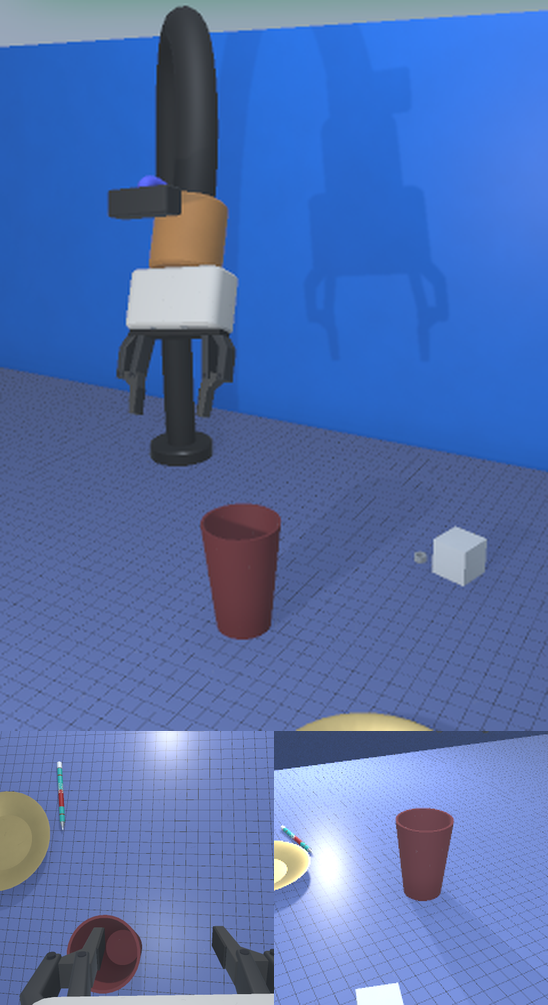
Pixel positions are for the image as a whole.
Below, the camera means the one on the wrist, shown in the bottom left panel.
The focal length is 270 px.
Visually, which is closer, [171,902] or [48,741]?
[171,902]

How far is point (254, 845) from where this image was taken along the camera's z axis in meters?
0.386

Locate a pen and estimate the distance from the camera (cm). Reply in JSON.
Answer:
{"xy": [60, 794], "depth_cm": 43.8}

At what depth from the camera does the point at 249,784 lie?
40.7 cm

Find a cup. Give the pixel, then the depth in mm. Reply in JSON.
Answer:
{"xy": [114, 951], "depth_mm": 375}

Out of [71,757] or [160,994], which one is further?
[71,757]

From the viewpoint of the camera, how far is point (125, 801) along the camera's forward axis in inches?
16.89

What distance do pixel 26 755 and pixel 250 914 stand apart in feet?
1.441

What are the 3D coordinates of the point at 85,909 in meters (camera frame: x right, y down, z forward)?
(-0.075, 0.061, 0.398)

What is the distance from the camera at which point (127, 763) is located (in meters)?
0.443

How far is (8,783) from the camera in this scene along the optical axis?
0.465 m

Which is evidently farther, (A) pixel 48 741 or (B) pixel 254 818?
(A) pixel 48 741

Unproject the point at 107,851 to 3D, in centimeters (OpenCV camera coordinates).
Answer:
(-4.5, -2.5, 41.4)

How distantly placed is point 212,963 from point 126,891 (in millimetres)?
151

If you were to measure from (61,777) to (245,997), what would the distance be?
17.18 inches

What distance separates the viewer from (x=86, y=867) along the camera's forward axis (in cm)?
41.2

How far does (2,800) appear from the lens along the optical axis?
1.455 ft

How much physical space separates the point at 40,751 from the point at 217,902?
38.0 cm

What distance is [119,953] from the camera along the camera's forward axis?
0.374m

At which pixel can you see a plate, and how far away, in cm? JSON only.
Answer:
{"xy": [3, 840], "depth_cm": 43.7}
